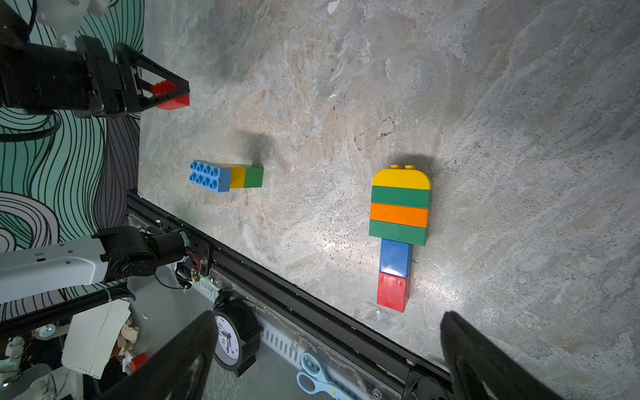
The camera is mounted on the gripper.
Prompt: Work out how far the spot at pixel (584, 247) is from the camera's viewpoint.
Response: 8.1 inches

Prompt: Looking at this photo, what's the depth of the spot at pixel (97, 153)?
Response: 23.3 inches

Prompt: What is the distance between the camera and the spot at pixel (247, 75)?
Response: 15.8 inches

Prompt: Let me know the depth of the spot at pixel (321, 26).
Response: 12.8 inches

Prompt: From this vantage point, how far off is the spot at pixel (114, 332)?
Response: 26.1 inches

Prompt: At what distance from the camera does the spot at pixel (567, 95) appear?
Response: 8.1 inches

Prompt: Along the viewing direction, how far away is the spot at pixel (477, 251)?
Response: 9.7 inches

